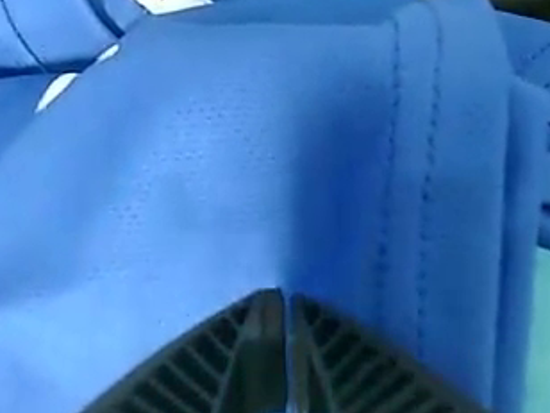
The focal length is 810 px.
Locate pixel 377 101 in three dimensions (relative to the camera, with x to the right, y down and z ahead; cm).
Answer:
(1.8, -1.9, 14.3)

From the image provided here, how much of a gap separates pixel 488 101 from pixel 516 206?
0.064ft

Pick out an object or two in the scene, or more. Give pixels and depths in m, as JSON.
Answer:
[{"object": "blue shirt", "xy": [208, 154], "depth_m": 0.150}]

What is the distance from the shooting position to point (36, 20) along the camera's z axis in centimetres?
19.9

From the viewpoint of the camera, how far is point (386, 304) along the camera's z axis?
0.459 feet

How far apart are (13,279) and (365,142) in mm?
68

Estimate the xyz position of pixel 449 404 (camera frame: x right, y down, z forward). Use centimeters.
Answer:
(2.2, 2.5, 10.1)

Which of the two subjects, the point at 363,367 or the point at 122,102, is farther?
the point at 122,102

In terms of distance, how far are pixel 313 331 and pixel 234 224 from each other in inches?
1.35

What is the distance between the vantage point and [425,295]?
5.39 inches

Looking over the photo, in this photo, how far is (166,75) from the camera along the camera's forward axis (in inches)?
6.11

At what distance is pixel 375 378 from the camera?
0.356 ft

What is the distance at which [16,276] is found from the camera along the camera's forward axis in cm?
15.1

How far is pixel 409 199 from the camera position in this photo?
0.457ft

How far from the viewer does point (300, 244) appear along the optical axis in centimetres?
14.8
